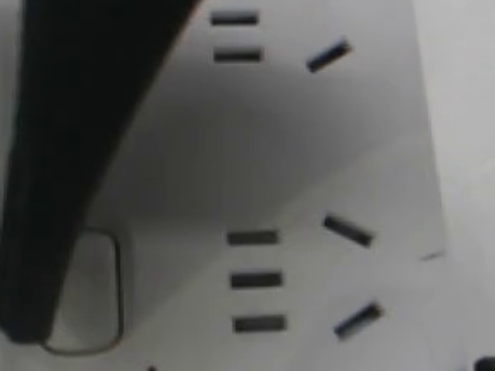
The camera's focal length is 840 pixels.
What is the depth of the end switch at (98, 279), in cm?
11.7
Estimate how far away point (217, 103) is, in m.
0.129
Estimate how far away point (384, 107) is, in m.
0.132
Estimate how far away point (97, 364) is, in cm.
11.6
